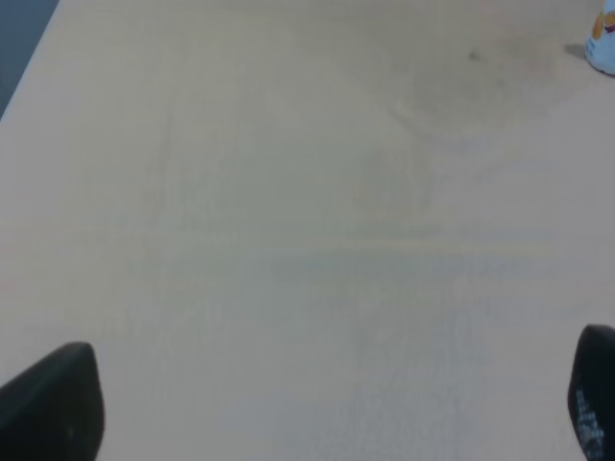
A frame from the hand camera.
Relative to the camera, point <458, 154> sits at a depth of 454mm.
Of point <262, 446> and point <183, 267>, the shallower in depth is point <262, 446>.
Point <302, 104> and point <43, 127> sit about 199mm from each other.
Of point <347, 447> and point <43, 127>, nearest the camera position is point <347, 447>.
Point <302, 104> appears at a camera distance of 474mm.
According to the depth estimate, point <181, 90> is 475mm from the camera.
